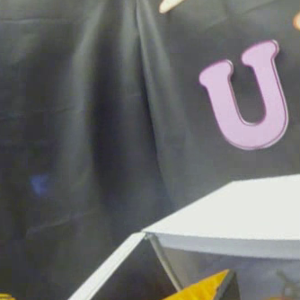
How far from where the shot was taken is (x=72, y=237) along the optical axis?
1010 millimetres

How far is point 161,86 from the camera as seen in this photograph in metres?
0.99

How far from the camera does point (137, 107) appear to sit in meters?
1.13

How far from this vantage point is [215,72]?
31.16 inches

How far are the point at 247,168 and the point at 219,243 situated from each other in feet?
1.66

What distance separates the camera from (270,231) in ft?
0.92

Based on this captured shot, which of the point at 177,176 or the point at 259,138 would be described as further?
the point at 177,176

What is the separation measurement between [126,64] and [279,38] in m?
0.67

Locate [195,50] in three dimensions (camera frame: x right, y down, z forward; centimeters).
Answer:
(11.7, -34.6, 84.8)

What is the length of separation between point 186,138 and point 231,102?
225 millimetres

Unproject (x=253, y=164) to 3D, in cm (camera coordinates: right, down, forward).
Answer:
(28.7, 4.7, 76.2)

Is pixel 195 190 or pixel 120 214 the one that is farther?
pixel 120 214

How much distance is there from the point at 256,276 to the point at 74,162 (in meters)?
0.82

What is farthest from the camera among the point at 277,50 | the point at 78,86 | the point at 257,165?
the point at 78,86

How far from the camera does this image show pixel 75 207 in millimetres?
1063

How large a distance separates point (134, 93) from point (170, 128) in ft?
0.84

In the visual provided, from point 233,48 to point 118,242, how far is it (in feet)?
2.89

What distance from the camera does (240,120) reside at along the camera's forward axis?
76.5cm

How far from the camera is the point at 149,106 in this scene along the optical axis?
1.10m

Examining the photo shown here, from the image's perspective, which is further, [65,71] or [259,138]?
[65,71]

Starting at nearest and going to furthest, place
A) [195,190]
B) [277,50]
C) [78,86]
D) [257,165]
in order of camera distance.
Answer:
[277,50]
[257,165]
[195,190]
[78,86]

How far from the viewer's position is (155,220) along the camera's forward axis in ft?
3.79

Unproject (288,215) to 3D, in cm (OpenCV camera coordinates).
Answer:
(15.9, 9.1, 30.5)
